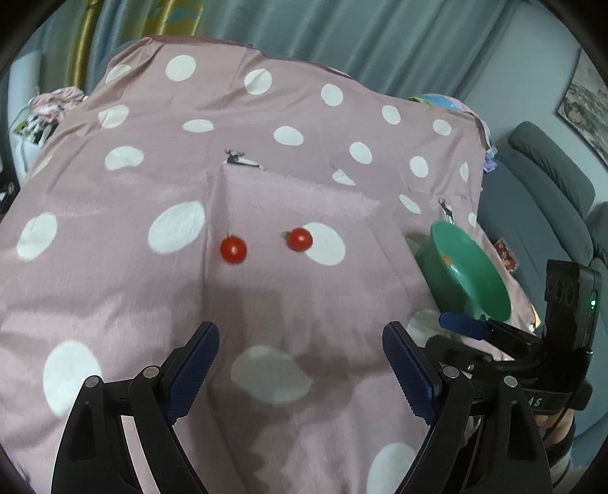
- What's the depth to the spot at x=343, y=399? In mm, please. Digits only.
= 159
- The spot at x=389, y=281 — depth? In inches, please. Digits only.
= 11.5
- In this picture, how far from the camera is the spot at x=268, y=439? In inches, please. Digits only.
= 5.0
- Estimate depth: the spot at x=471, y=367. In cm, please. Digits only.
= 11.3
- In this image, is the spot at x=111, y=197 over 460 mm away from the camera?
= no
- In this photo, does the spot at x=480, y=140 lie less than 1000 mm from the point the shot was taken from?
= yes
